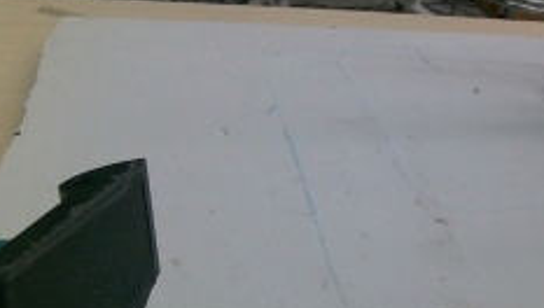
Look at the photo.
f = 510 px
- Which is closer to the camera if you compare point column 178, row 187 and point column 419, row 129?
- point column 178, row 187
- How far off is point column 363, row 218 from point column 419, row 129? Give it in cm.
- 8.9 cm
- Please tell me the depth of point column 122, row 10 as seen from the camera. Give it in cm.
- 42.2 cm
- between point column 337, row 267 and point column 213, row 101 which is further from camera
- point column 213, row 101
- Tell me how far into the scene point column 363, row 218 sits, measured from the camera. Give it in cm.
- 23.5 cm
